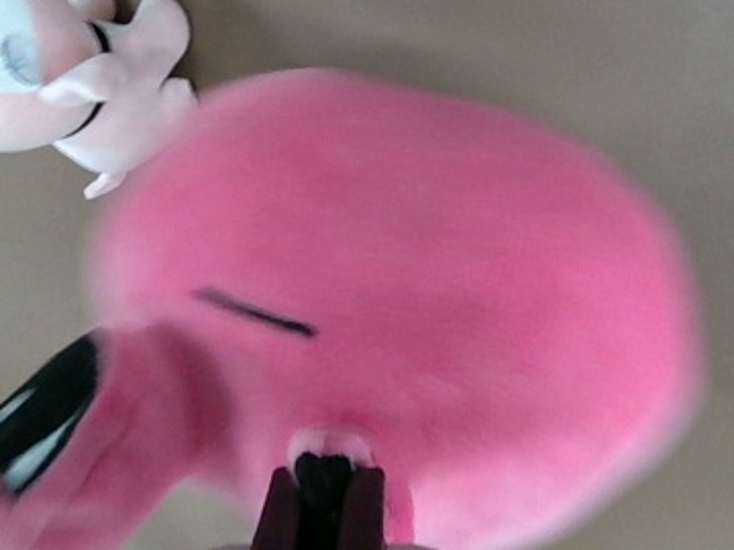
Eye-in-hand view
1. pink toy visible?
yes
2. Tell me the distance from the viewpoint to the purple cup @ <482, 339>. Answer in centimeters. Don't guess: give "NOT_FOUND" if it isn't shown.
NOT_FOUND
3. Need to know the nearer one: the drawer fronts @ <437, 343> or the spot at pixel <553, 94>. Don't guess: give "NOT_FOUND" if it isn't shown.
NOT_FOUND
4. I'm checking: the spot at pixel <480, 331> further than 30 cm from the camera?
no
5. Please report the distance between the lens and the spot at pixel <555, 257>. Answer in centimeters.
19.0 cm
